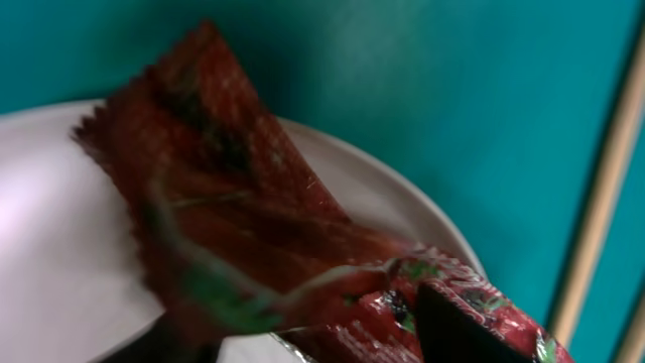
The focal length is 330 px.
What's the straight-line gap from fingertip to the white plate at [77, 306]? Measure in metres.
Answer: About 0.073 m straight-line.
